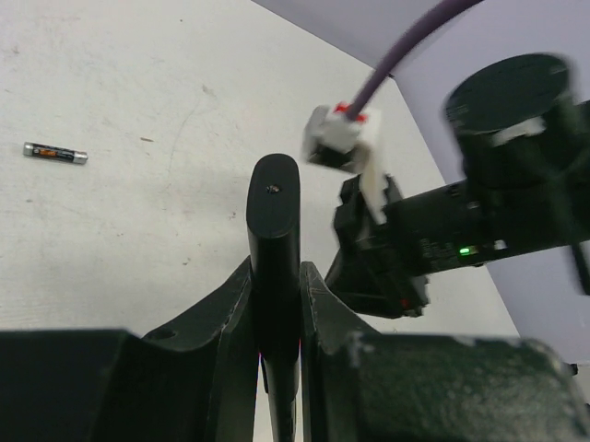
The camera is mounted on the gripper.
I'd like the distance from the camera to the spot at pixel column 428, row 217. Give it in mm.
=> The depth is 233 millimetres.
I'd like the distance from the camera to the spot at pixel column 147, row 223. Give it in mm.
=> The depth is 317 millimetres.
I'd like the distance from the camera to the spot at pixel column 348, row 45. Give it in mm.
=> The depth is 856 millimetres.
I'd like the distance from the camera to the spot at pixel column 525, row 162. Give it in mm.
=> The depth is 168 millimetres.
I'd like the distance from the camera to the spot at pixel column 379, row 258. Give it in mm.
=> The depth is 240 millimetres.
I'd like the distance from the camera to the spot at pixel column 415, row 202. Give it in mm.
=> The depth is 245 millimetres.
